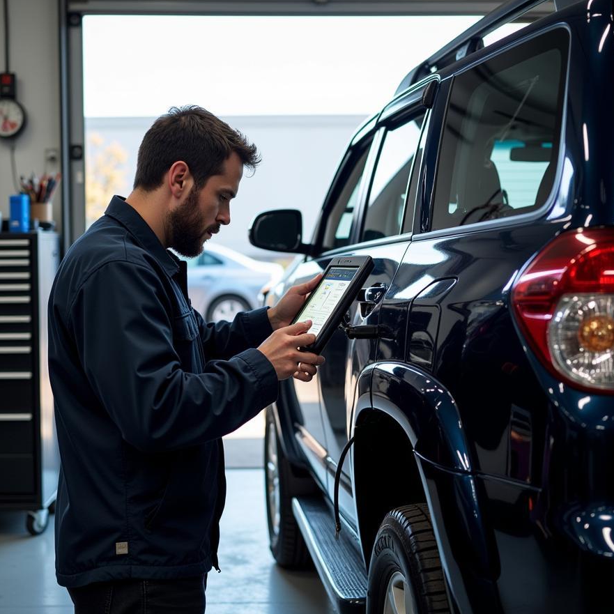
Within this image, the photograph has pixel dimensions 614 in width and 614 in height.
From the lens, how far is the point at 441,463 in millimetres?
1322

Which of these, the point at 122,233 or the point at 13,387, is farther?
the point at 13,387

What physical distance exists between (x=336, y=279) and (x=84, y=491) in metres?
0.66

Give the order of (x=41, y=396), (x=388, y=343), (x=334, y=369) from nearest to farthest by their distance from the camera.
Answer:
(x=388, y=343)
(x=334, y=369)
(x=41, y=396)

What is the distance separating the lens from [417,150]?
73.2 inches

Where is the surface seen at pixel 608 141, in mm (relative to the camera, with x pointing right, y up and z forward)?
(419, 231, 1163)

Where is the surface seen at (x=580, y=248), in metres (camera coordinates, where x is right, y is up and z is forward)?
(0.37, 0.08, 1.13)

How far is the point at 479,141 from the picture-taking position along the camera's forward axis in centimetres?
171

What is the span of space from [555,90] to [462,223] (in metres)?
0.31

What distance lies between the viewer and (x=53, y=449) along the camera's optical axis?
4424mm

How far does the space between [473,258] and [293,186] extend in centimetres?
828

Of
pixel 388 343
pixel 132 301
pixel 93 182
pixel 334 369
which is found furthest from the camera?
pixel 93 182

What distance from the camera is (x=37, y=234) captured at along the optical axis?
4.25 meters

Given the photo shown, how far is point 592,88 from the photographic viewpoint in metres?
1.20

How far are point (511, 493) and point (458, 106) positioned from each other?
837mm

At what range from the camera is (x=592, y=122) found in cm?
118

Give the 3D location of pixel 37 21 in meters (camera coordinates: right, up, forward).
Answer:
(-1.62, 1.72, 4.96)

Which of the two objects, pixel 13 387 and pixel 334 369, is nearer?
pixel 334 369

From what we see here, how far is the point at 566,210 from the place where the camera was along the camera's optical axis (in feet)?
3.85

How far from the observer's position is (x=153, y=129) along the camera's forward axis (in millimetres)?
1577

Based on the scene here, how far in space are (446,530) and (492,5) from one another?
4.52m

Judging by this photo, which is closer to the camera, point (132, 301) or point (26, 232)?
point (132, 301)

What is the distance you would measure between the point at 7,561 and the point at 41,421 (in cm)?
74
